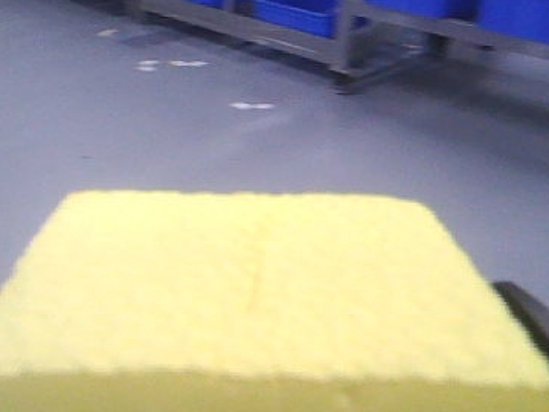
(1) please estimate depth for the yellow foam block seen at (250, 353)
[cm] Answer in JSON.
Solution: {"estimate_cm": 8}
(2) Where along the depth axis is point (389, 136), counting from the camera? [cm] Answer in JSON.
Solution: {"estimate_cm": 249}
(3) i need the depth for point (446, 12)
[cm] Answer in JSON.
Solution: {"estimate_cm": 246}
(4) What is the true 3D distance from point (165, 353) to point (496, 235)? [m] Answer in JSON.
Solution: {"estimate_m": 1.99}
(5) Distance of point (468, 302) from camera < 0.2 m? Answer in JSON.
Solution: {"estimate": true}
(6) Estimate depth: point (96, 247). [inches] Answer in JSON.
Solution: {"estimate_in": 4}
